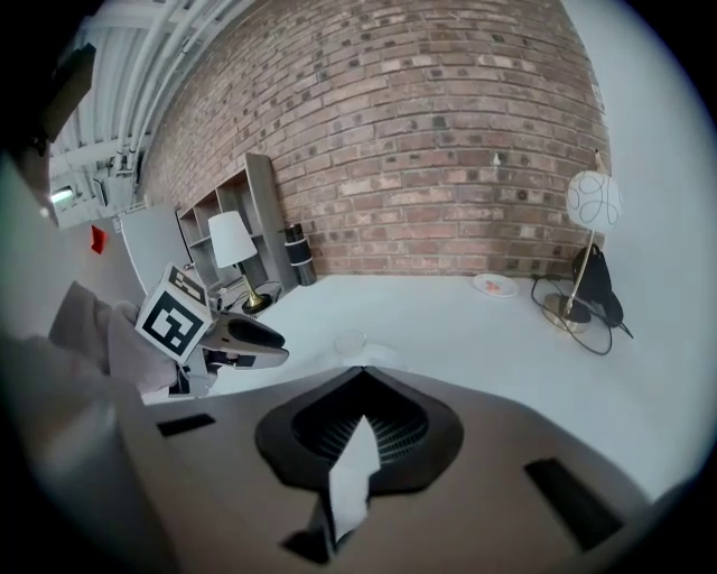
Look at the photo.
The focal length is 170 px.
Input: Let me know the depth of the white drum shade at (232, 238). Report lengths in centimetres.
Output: That's 48 cm.
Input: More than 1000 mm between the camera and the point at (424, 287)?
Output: nope
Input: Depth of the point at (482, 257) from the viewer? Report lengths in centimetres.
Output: Estimated at 52 cm.
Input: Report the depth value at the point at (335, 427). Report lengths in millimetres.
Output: The point at (335, 427) sits about 71 mm away.
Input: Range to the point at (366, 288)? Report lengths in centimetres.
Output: 61 cm, roughly.
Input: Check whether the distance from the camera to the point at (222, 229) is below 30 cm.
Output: nope
